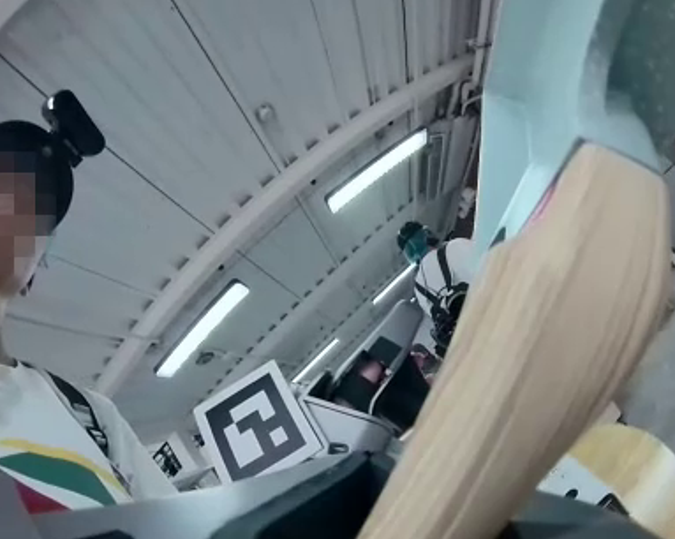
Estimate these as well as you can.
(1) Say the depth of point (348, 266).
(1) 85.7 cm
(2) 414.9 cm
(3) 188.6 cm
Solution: (2) 414.9 cm
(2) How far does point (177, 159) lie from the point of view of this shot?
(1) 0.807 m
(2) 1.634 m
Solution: (2) 1.634 m
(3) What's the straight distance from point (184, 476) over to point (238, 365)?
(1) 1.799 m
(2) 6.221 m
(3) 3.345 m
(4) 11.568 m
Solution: (1) 1.799 m
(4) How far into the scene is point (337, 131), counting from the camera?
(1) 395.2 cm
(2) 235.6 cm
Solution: (2) 235.6 cm
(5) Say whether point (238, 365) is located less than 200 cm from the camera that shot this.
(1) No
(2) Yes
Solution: (1) No
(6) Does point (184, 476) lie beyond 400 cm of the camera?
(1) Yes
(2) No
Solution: (2) No
